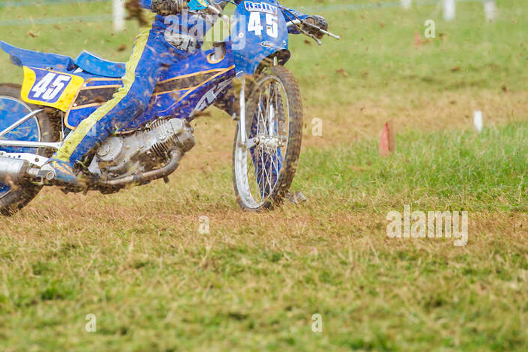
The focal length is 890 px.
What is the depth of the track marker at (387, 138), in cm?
820.3
